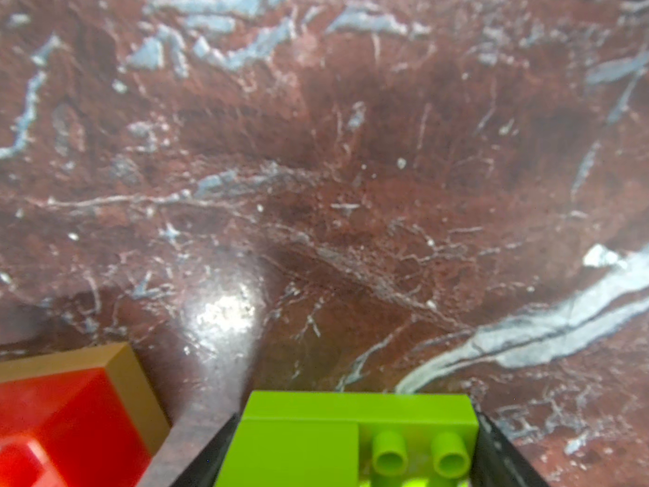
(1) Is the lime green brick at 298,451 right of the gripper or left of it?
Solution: Left.
